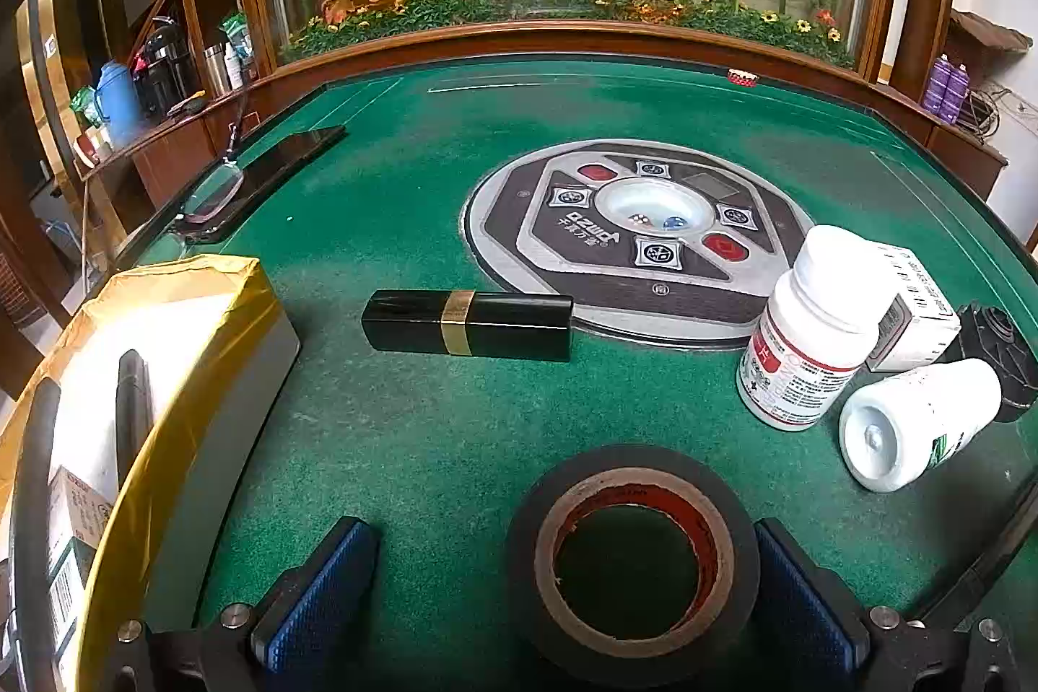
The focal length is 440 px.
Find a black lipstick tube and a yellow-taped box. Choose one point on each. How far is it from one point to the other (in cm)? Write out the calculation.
Black lipstick tube: at (468, 325), depth ≈ 13.8 cm
Yellow-taped box: at (197, 299), depth ≈ 13.3 cm
Gap across the image ≈ 12.0 cm
Depth gap = 13.8 − 13.3 = 0.5 cm
Distance = √(gap across the image² + depth gap²) = √(12.0² + 0.5²) = 12.0 cm
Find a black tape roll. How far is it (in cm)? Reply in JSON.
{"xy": [631, 566], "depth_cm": 10.8}
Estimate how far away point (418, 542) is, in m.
0.11
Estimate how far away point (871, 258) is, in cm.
9.2
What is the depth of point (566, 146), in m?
0.26
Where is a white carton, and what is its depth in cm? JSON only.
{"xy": [915, 307], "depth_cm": 12.2}
